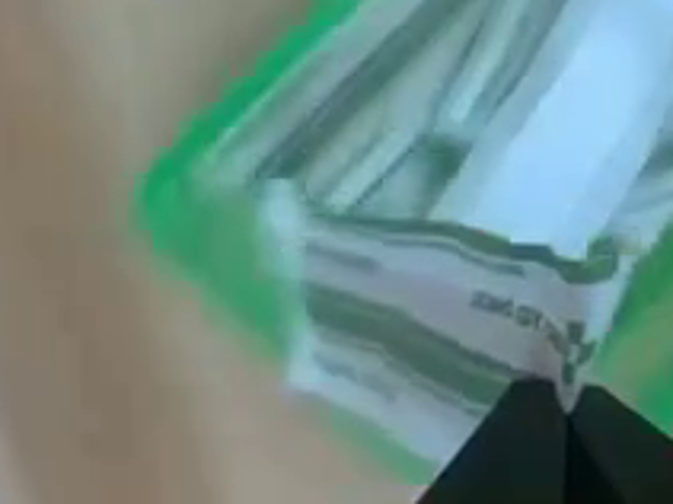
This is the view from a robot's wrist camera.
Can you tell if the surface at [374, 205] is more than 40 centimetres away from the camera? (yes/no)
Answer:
No
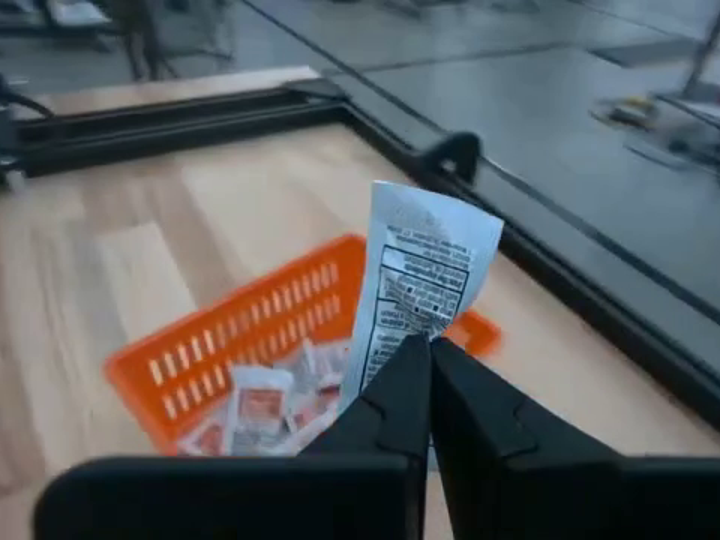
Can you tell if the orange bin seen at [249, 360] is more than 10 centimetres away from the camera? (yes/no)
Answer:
Yes
